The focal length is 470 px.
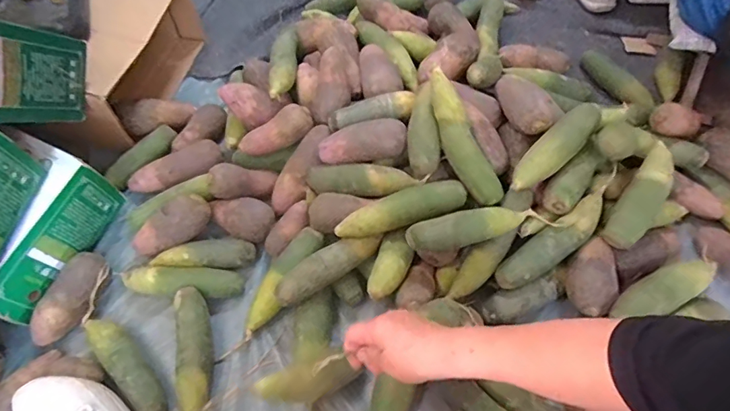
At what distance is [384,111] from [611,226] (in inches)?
16.60

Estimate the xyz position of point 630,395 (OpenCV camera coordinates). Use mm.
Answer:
(194, 139, 344)

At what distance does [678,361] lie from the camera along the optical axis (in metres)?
0.310

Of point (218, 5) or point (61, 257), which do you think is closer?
point (61, 257)

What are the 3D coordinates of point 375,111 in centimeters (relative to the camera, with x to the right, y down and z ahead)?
(1.9, -16.8, 84.3)

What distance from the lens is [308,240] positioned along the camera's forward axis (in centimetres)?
78.8

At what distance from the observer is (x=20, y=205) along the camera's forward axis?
28.02 inches

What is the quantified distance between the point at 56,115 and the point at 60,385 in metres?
0.415

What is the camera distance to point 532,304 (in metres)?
0.762

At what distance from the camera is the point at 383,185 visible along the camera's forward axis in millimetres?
787

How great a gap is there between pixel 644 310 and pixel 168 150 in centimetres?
89.8

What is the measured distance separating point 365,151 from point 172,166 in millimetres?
377

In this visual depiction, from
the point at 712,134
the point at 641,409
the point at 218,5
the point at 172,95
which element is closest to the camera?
the point at 641,409

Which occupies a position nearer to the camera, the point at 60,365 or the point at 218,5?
the point at 60,365

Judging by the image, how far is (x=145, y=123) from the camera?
975mm

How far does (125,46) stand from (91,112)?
15.3cm

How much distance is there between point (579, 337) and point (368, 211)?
0.420 m

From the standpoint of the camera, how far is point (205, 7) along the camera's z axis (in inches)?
47.51

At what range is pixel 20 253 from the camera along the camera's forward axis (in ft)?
2.379

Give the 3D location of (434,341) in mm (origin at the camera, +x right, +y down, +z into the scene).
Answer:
(65, 128, 444)

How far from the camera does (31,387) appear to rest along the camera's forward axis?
641mm

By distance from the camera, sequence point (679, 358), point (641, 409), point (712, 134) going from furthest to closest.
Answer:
1. point (712, 134)
2. point (641, 409)
3. point (679, 358)

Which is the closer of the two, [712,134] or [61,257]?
[61,257]
